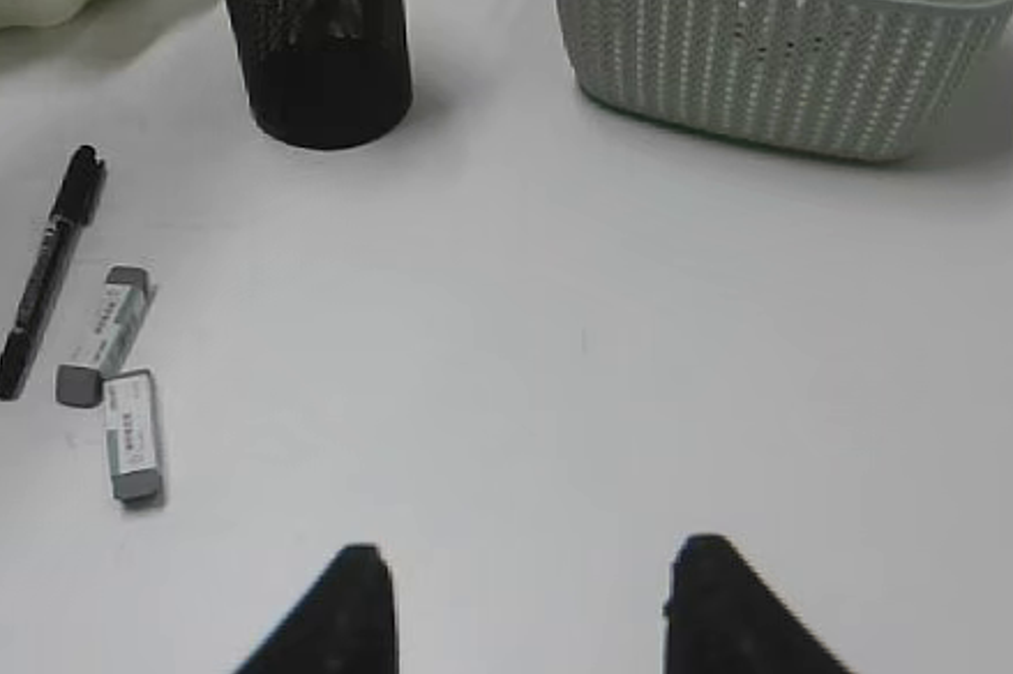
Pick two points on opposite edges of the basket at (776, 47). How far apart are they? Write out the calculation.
True span ≈ 18.5 cm
Edge pixels: (559, 24), (1007, 24)
Apparent span = 1007 - 559 = 448 px
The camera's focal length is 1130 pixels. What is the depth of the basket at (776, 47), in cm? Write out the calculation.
Distance from the camera = focal length × true span / apparent span = 1130 × 18.5 / 448 = 46.7 cm
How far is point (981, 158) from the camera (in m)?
0.511
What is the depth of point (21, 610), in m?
0.366
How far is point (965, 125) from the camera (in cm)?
52.6
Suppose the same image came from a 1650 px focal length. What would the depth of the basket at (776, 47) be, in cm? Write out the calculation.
Distance from the camera = focal length × true span / apparent span = 1650 × 18.5 / 448 = 68.1 cm
